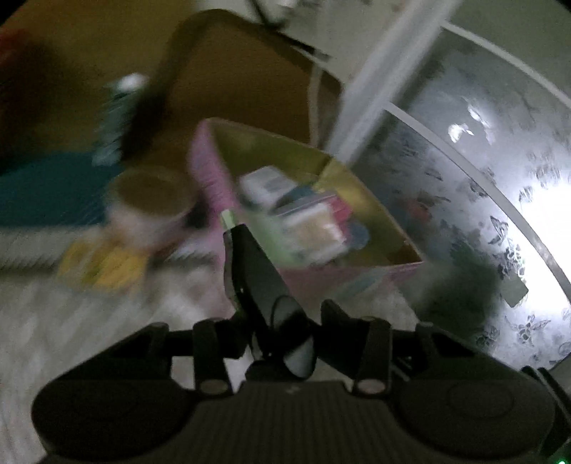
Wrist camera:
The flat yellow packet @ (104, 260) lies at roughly 18.9 cm from the camera.
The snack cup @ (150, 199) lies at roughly 21.6 cm from the camera.
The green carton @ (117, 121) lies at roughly 27.6 cm from the camera.
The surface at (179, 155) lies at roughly 41.3 cm from the camera.
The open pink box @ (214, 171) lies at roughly 28.9 cm from the camera.
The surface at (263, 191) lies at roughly 36.6 cm from the camera.
